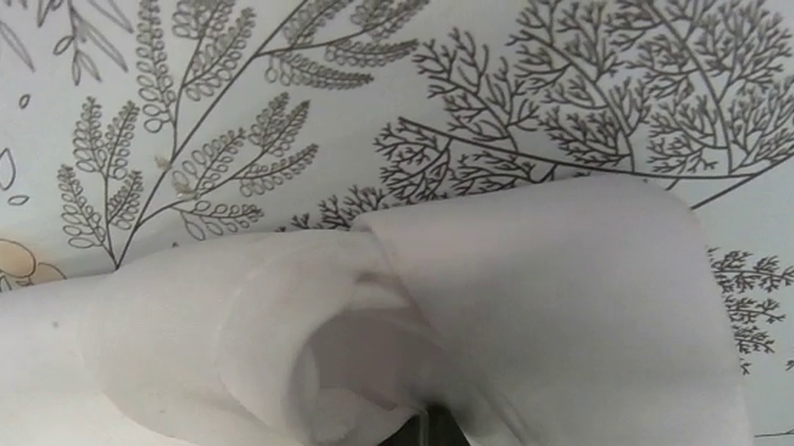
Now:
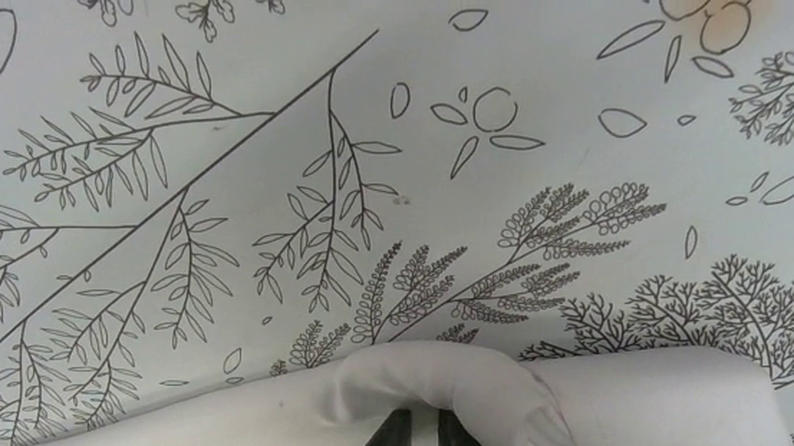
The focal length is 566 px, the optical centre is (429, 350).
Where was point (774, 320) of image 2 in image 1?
[729, 65]
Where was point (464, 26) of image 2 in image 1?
out of view
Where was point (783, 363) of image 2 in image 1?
[746, 141]
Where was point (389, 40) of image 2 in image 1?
out of view
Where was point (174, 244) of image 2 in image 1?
out of view
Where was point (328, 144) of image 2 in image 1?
out of view
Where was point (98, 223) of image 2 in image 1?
out of view
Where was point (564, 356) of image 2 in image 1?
[437, 141]
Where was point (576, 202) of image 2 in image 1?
out of view
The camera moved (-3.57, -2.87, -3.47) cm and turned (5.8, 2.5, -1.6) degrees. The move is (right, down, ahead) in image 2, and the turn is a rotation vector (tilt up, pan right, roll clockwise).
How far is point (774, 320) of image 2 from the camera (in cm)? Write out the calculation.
Match in image 1: (729, 65)
Lens distortion: small
With the camera's turn undone = (729, 65) rotated by (-5.8, -2.5, 1.6) degrees = (693, 146)
Shift in y = 146 - 320 = -174 px
Pixels from centre = 146 - 350 = -204 px
Depth = (focal length * move down - pixels from centre * move ahead) / shift = (566 * (-2.87) - (-204) * (-3.47)) / (-174) = (-1624.42 - 707.88) / (-174) = -2332.3 / (-174) = 13.4 cm
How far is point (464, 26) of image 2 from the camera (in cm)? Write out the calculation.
Match in image 1: out of view, so can't triangulate
Depth: about 9.7 cm
